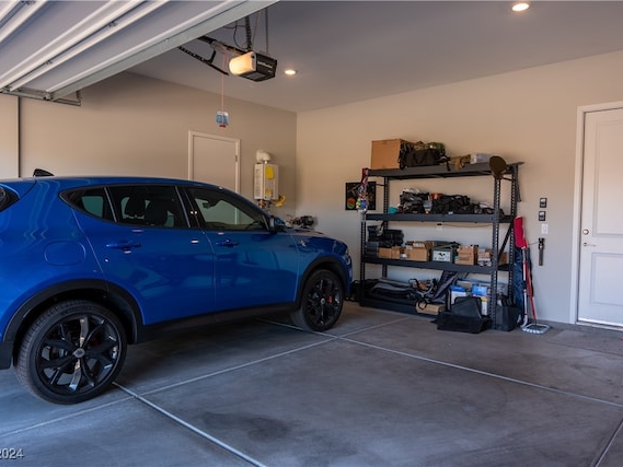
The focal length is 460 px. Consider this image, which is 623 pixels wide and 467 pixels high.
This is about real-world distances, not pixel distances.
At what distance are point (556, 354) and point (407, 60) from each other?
11.7 ft

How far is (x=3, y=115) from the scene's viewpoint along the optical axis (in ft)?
16.4

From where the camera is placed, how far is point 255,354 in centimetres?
407

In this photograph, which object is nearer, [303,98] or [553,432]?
[553,432]

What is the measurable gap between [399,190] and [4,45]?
501cm

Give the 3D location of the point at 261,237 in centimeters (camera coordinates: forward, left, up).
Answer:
(415, 46, -4)

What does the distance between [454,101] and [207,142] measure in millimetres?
3610

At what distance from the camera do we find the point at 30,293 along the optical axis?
2.72 meters

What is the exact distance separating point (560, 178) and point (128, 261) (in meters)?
4.81

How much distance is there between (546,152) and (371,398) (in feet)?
13.0

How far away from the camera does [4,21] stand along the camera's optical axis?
330 centimetres

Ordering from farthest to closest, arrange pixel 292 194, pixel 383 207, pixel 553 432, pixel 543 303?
pixel 292 194 → pixel 383 207 → pixel 543 303 → pixel 553 432

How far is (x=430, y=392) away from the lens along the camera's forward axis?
3.24 m

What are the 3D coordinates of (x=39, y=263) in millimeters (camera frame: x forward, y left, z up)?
(2764, 1646, -179)

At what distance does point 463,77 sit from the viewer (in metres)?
5.97

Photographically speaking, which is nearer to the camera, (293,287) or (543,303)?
(293,287)

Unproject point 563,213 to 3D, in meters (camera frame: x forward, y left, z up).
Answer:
(5.34, -2.95, 0.23)

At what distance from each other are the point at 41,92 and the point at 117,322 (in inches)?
134

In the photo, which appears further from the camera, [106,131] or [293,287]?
[106,131]

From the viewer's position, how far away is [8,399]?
3020 millimetres

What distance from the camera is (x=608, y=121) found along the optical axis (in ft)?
16.6

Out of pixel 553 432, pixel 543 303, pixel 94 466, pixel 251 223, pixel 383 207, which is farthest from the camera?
pixel 383 207

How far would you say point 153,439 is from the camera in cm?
251
